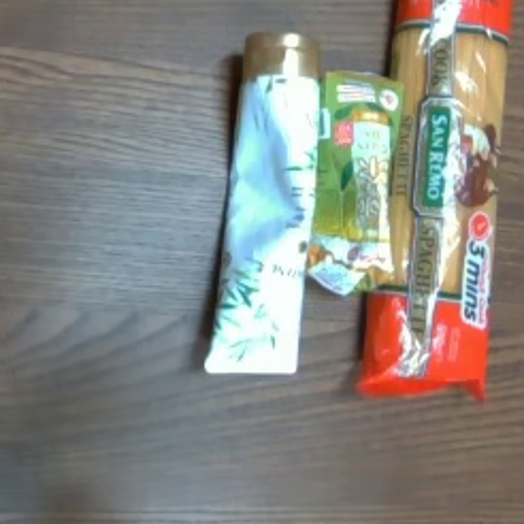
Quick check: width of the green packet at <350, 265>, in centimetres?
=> 4.3 centimetres
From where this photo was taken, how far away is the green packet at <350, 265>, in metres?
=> 0.428 metres
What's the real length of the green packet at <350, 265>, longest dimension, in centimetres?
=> 13.8 centimetres
